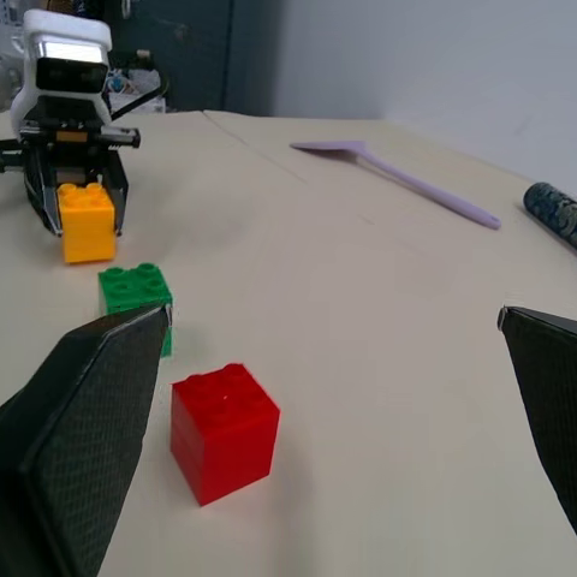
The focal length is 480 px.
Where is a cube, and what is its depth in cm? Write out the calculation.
Position in the image: (225, 417)
Endpoints: (199, 375), (250, 482)
Apparent size = sqrt((250 - 199)^2 + (482 - 375)^2) = 119 px
Physical size ≈ 4.7 cm
Distance from the camera = focal length * physical size / apparent size = 480 * 4.7 / 119 = 19.0 cm
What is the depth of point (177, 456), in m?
0.191
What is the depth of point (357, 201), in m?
0.507
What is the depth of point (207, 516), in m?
0.176
